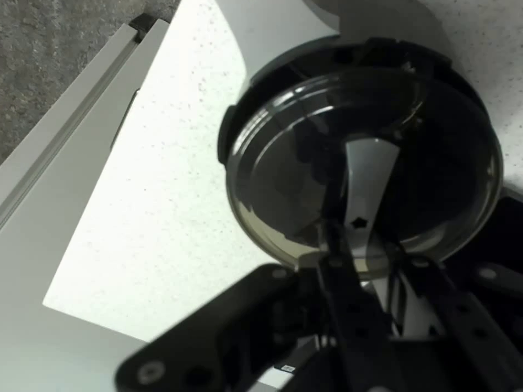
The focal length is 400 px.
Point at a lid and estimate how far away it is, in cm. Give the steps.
Location: (372, 137)
Edge pixels: (227, 170), (501, 160)
Size in the image = √((501 - 227)² + (170 - 160)²) = 274 px
True size ≈ 10.3 cm
Distance = focal length × true size / size in the image = 400 × 10.3 / 274 = 15.0 cm
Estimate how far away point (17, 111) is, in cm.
140.0
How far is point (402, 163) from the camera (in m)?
0.148
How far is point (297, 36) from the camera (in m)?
0.132
